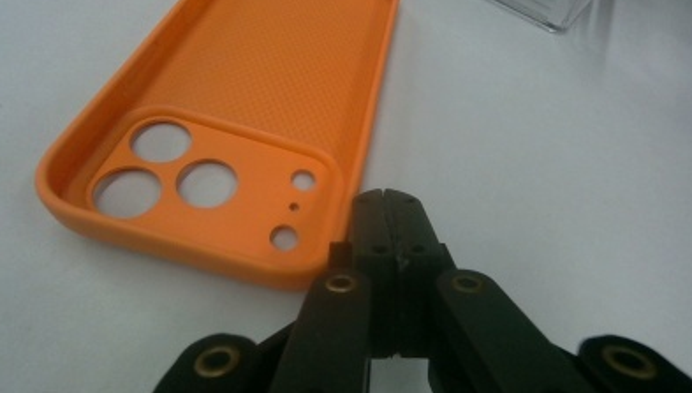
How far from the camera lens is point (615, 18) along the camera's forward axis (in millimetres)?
219

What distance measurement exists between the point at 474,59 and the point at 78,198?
159mm

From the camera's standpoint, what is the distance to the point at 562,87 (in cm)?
17.5

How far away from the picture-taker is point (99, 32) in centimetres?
13.4

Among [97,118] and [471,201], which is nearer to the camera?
[97,118]

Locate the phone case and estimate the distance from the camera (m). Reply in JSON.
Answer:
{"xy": [263, 94], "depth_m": 0.132}

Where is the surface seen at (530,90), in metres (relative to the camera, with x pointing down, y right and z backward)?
(-0.047, 0.082, -0.168)

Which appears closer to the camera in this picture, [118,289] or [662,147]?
[118,289]

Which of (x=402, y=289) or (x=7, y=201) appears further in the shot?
(x=7, y=201)

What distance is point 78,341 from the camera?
0.283 ft

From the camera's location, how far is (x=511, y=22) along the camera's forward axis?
0.193 metres

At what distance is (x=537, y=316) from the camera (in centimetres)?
11.4

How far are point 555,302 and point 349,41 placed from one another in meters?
0.122

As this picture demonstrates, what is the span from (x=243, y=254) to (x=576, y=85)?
171mm

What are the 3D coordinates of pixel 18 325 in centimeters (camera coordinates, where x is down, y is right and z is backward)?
(2.9, -7.4, -8.6)

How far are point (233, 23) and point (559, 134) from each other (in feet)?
0.454

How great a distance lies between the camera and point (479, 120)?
151 mm

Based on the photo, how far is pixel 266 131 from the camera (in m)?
0.124
